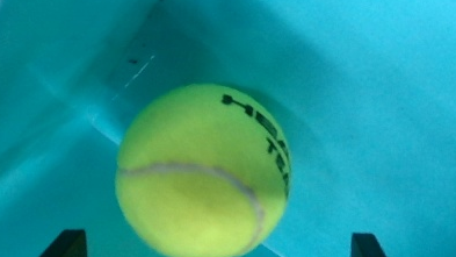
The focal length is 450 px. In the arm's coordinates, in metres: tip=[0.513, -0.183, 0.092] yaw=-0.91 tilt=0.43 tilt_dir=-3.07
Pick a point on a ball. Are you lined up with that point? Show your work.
Ball: at (203, 171)
Where the gripper would land: (227, 231)
Error right in the image ≈ -0.009 m
Error up in the image ≈ 0.022 m
Image right, in the arm's axes = (cos(yaw), sin(yaw)) = (cos(-0.91), sin(-0.91)) = (0.614, -0.790)
Image up, in the arm's axes = (-sin(yaw), cos(yaw)) = (0.790, 0.614)
Move = error right · image right + error up · image up = -0.009 · (0.614, -0.790) + 0.022 · (0.790, 0.614) = (0.012, 0.021) m
Target = tip + move = (0.513, -0.183) + (0.012, 0.021) = (0.525, -0.162) m
Length of the move = √(0.012² + 0.021²) = 0.024 m
Lined up (within 0.02 m)? 0.024 ≥ 0.02, so no
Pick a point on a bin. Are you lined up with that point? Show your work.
Bin: at (52, 8)
Where the gripper would land: (227, 231)
Error right in the image ≈ -0.031 m
Error up in the image ≈ 0.094 m
Image right, in the arm's axes = (cos(yaw), sin(yaw)) = (cos(-0.91), sin(-0.91)) = (0.614, -0.790)
Image up, in the arm's axes = (-sin(yaw), cos(yaw)) = (0.790, 0.614)
Move = error right · image right + error up · image up = -0.031 · (0.614, -0.790) + 0.094 · (0.790, 0.614) = (0.055, 0.082) m
Target = tip + move = (0.513, -0.183) + (0.055, 0.082) = (0.568, -0.101) m
Length of the move = √(0.055² + 0.082²) = 0.099 m
Lined up (within 0.02 m)? 0.099 ≥ 0.02, so no
